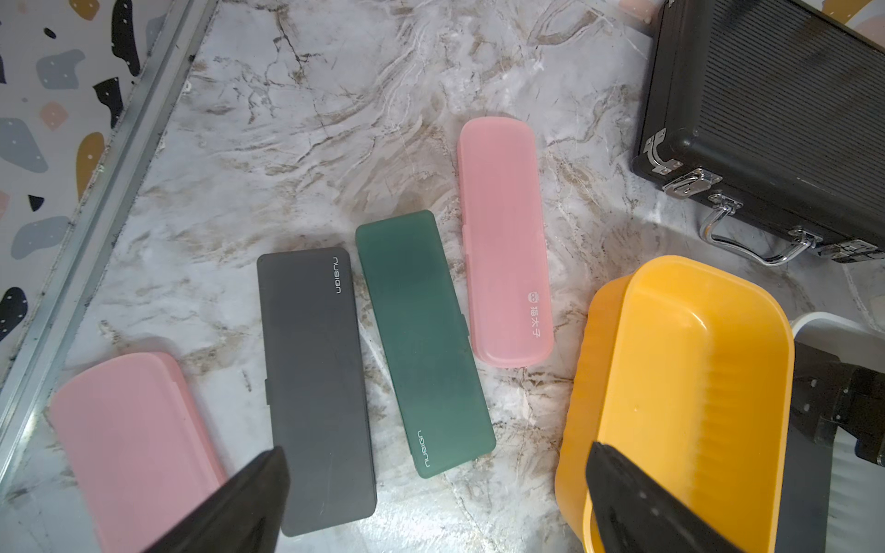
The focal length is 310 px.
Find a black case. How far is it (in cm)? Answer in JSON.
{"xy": [315, 385], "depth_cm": 23.4}
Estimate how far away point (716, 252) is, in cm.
34.4
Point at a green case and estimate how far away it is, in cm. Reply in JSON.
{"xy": [422, 323], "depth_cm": 25.5}
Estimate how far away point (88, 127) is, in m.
0.270
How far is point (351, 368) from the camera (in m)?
0.240
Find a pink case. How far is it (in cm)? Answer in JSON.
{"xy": [505, 246], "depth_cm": 28.3}
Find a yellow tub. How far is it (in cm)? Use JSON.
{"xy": [683, 379], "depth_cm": 31.5}
